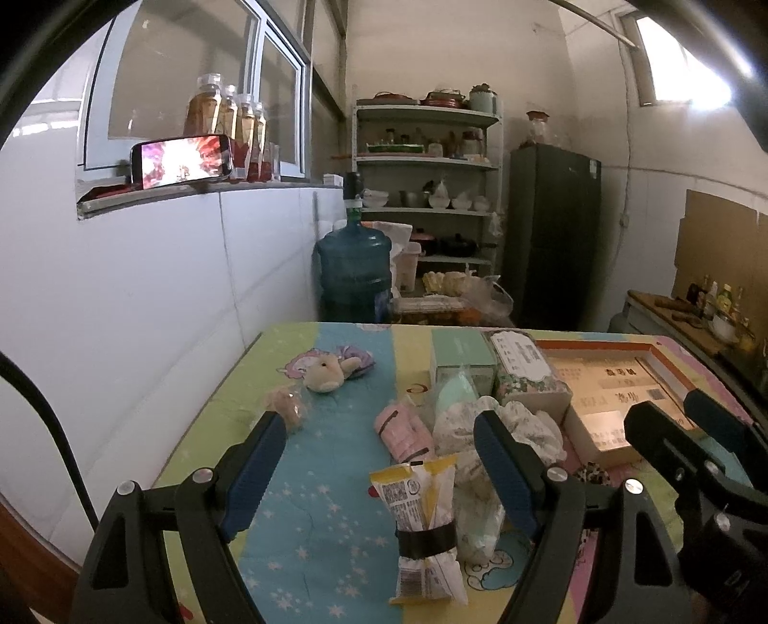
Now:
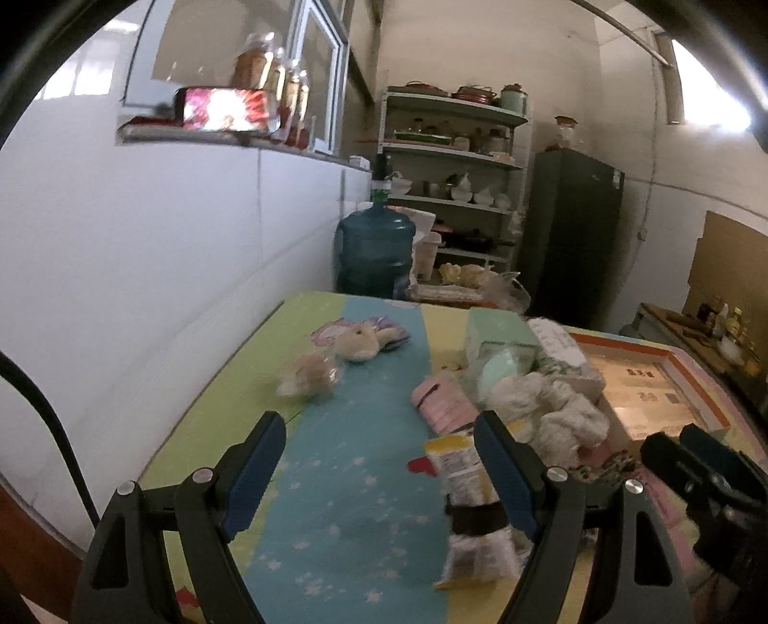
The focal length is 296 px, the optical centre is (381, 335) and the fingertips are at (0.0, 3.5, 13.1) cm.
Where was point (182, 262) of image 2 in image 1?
[156, 313]
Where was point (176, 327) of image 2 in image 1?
[159, 372]
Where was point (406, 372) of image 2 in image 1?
[371, 398]
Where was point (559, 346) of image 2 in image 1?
[522, 360]
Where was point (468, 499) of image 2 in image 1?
[409, 526]
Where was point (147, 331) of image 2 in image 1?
[133, 380]
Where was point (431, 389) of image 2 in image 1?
[390, 416]
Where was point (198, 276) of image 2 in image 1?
[173, 323]
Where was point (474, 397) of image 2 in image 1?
[431, 421]
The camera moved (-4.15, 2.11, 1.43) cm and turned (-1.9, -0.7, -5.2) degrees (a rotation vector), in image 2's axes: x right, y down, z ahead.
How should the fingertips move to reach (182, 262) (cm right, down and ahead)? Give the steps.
In image 1: (156, 313)
Lens distortion: too large to triangulate
Depth by eye ≈ 23.8 cm
Right of the camera ≈ -19.7 cm
Down from the camera ≈ -7.3 cm
Offset = (right, down, depth) − fingertips = (-19.7, -7.3, 23.8) − (0.0, 3.5, 13.1) = (-19.7, -10.8, 10.7) cm
Between the fingers? no
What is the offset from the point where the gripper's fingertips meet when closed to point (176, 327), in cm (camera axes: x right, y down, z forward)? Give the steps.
In image 1: (159, 372)
Lens distortion: too large to triangulate
Depth by eye ≈ 24.0 cm
Right of the camera ≈ -20.1 cm
Down from the camera ≈ -0.8 cm
Offset = (right, down, depth) − fingertips = (-20.1, -0.8, 24.0) − (0.0, 3.5, 13.1) = (-20.1, -4.3, 10.9) cm
Between the fingers? no
